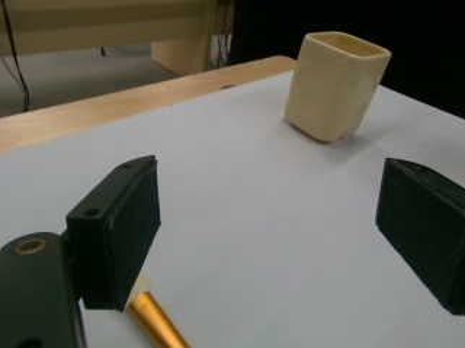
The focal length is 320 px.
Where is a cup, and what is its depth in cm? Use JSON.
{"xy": [342, 61], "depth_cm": 33.1}
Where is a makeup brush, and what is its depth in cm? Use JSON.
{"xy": [147, 315], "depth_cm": 18.6}
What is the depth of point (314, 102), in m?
0.371
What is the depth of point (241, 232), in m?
0.262
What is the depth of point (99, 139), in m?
0.331
